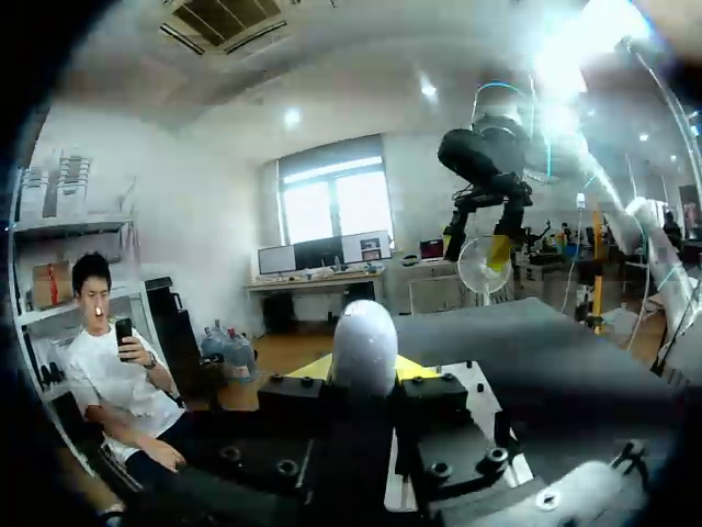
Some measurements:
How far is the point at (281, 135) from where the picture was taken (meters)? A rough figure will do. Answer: About 2.43 m.
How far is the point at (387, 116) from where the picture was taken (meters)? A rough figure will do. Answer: About 2.35 m.
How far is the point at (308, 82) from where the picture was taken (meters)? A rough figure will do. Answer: About 1.58 m.
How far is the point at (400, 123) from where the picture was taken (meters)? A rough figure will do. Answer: About 2.51 m.
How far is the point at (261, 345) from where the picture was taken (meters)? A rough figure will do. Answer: About 2.48 m.
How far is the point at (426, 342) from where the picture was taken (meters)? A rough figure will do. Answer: About 0.54 m.
